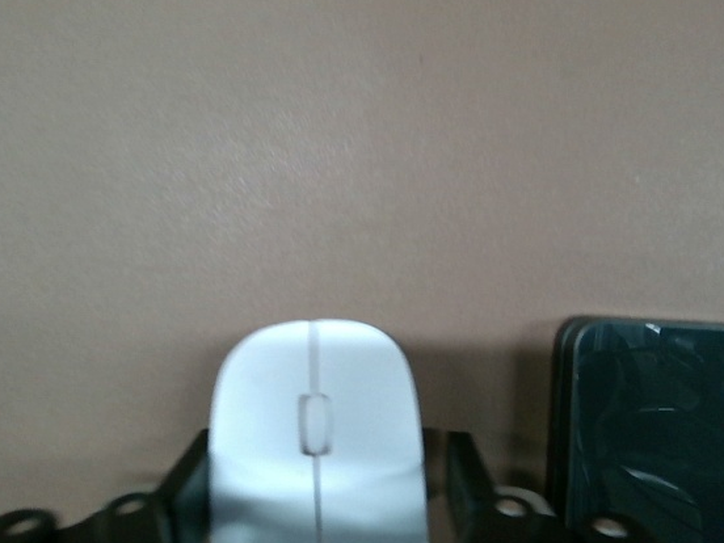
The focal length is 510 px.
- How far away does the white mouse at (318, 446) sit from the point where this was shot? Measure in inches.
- about 5.5 inches
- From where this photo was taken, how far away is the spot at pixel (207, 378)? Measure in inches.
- about 6.2 inches
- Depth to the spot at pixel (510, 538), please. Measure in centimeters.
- about 10.1 centimeters
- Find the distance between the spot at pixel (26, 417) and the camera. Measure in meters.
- about 0.156 meters
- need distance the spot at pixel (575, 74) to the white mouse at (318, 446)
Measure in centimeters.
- about 13.9 centimeters
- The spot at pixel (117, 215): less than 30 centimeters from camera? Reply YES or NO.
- YES
